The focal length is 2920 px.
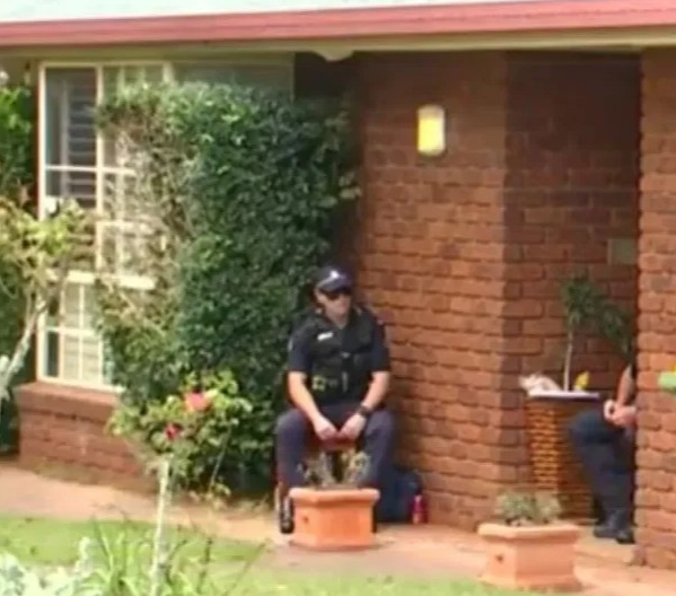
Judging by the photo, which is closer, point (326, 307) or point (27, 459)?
point (326, 307)

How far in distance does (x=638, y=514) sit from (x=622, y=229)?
1.87 metres

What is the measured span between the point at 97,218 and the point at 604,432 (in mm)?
3571

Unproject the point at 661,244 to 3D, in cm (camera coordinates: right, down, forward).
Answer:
(149, -25, 1344)

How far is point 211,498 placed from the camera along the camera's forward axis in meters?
15.8

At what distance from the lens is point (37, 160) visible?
18000 mm

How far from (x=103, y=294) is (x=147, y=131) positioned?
3.30ft

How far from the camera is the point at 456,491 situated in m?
15.2

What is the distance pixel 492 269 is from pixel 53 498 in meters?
3.20

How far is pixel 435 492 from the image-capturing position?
1534 cm

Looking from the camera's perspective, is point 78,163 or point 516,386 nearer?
point 516,386

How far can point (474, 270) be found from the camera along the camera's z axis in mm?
15023

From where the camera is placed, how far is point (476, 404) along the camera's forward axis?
1503cm

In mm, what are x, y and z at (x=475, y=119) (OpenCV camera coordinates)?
(704, -914, 14937)

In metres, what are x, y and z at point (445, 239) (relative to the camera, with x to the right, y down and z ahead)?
(0.56, -0.30, 15.23)

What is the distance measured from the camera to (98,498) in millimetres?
16548

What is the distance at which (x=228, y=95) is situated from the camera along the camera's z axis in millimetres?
15586

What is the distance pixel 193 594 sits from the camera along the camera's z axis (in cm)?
1078

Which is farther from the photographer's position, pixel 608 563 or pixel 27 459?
pixel 27 459

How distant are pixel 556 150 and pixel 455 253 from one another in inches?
30.6

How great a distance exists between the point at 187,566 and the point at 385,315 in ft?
12.5
